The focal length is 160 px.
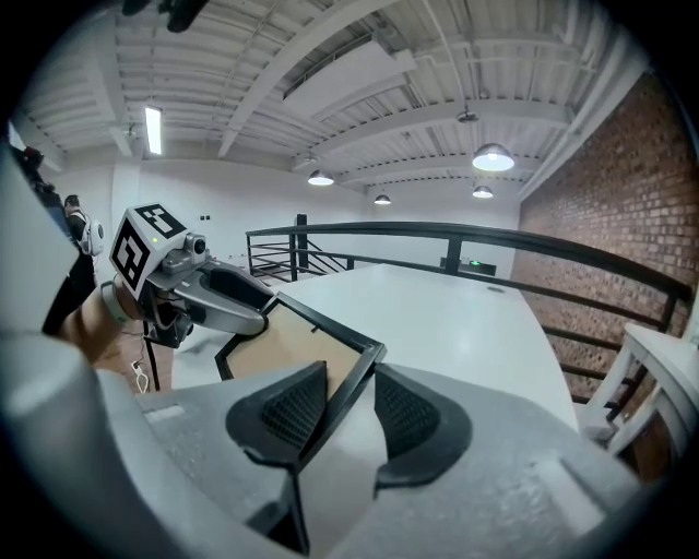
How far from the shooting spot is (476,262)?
15.155 ft

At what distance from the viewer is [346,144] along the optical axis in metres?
2.66

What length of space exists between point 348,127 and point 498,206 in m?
4.79

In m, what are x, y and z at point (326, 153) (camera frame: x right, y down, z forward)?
(-0.549, -2.696, 2.989)

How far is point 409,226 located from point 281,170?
13.809 ft

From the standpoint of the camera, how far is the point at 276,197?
11.901 feet

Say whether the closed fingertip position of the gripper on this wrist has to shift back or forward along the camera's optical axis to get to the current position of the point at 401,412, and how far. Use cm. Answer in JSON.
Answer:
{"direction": "back", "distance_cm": 3.6}

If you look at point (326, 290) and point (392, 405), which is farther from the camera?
point (326, 290)

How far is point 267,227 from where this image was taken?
11.884 ft

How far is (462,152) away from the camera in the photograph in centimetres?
283.8

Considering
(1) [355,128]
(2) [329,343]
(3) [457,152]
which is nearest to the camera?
(2) [329,343]

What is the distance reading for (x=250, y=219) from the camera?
10.863 ft

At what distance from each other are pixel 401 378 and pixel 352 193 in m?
6.10

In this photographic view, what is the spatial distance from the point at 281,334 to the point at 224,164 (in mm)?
4390

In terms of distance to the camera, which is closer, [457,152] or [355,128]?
[355,128]

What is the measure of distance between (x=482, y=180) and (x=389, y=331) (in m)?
6.29

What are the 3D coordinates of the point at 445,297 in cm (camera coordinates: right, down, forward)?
(23.8, 4.5, 38.8)

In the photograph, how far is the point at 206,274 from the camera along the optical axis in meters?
0.17

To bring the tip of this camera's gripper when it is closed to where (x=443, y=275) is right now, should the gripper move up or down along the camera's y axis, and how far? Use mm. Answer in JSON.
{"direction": "up", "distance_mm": 71}

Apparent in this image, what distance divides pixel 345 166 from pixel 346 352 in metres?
5.30

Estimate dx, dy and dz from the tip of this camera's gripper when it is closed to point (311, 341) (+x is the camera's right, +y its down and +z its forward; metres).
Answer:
(-0.027, 0.000, 0.029)

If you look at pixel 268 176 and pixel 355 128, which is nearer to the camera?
pixel 355 128

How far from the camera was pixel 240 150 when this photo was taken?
8.781 ft

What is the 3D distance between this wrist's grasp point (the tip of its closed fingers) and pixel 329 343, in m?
0.03

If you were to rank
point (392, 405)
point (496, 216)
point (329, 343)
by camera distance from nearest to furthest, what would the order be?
point (392, 405)
point (329, 343)
point (496, 216)

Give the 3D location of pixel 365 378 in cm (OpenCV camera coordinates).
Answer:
(0.9, 6.6, 10.1)

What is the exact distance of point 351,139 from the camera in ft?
8.42
